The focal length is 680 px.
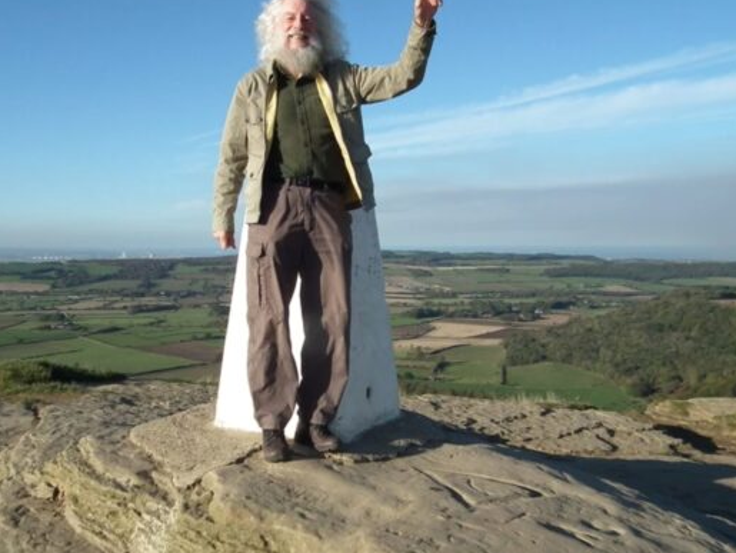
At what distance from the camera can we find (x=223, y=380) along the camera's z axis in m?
5.45

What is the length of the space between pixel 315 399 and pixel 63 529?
2.34m

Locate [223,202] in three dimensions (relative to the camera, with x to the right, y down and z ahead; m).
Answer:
(-1.09, -0.56, 5.03)

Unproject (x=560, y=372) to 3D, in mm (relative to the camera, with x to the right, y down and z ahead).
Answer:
(7259, 3672, 26695)

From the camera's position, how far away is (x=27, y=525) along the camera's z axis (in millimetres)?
5181

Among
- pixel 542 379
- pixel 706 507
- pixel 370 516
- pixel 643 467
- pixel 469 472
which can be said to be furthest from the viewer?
pixel 542 379

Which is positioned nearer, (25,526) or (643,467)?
(25,526)

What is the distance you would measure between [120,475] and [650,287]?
66.0 meters

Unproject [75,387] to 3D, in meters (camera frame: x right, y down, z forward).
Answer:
(-5.14, 1.95, 11.34)

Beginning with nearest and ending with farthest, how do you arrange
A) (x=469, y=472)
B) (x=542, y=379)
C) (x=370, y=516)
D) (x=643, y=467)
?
1. (x=370, y=516)
2. (x=469, y=472)
3. (x=643, y=467)
4. (x=542, y=379)

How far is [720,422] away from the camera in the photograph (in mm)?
10946

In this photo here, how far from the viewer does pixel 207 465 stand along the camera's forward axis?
4.69m

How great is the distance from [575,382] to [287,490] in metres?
21.8

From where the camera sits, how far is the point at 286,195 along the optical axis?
470cm

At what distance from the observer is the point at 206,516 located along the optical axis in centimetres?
426

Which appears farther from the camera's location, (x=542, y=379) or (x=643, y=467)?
(x=542, y=379)

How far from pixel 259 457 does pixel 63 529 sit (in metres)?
1.83

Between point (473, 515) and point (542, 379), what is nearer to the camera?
point (473, 515)

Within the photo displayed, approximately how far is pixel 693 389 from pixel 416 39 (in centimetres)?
1303

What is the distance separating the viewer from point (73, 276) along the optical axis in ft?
215

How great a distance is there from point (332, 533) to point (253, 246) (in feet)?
6.58

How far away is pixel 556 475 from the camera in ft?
16.0

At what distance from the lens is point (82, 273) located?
222 ft
